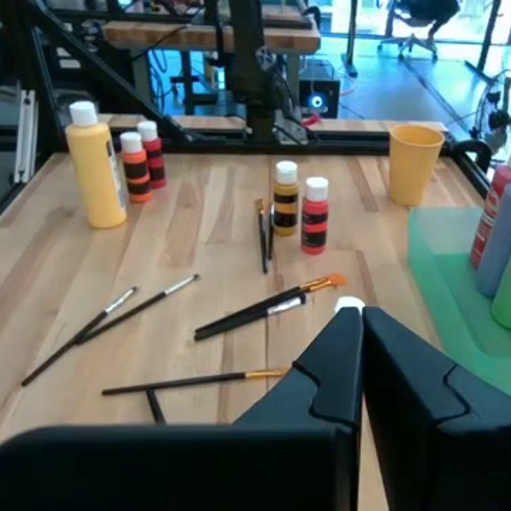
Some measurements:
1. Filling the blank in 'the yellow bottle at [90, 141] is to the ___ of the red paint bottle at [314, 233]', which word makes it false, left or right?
right
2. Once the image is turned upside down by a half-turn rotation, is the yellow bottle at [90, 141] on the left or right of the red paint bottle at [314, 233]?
right
